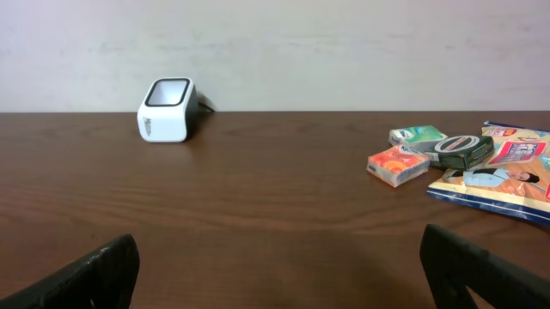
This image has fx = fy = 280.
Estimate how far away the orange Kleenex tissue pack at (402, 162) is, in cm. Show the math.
Physical size ≈ 7.6 cm
Edges: (375, 174), (424, 154)
Apparent size = √((424 − 375)² + (174 − 154)²) = 53 px
Distance from the camera = focal length × physical size ÷ apparent size = 280 × 7.6 ÷ 53 = 40.2 cm
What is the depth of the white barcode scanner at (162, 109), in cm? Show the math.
Physical size ≈ 10.7 cm
Edges: (138, 109), (198, 109)
Apparent size = 198 − 138 = 60 px
Distance from the camera = focal length × physical size ÷ apparent size = 280 × 10.7 ÷ 60 = 49.9 cm
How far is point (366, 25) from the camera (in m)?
0.517
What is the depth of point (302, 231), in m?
0.320
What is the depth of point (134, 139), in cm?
53.7
